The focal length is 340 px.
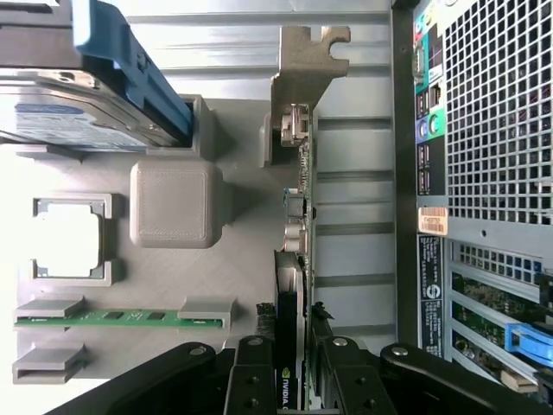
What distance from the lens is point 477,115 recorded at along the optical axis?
0.586 feet

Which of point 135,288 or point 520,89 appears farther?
point 135,288

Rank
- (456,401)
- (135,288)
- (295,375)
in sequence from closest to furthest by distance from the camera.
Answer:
(456,401), (295,375), (135,288)

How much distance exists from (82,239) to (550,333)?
26.0 cm

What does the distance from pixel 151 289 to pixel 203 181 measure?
0.167m

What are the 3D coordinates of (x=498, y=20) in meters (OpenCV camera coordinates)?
(0.106, -0.091, 0.160)

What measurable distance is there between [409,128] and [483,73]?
0.075 m

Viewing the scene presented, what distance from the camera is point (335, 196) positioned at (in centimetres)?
26.1

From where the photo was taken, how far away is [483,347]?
203mm

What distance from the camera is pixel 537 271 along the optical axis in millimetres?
143

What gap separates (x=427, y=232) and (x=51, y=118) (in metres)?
0.227

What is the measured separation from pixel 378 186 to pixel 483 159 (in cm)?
9.3

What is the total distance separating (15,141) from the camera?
20.3cm

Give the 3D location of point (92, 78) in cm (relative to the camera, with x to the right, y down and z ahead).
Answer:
(-5.7, -4.1, 10.4)

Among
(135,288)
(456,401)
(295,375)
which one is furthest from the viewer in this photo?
(135,288)

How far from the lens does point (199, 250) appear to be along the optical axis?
0.252 metres

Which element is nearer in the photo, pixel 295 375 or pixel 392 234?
pixel 295 375

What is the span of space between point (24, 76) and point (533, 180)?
0.190 m

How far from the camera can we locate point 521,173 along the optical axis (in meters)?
0.148

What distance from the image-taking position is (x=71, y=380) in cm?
25.8

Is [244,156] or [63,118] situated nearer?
[63,118]

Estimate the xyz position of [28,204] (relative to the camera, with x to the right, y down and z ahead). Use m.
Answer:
(-0.176, -0.005, 0.240)

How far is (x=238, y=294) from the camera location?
0.255m
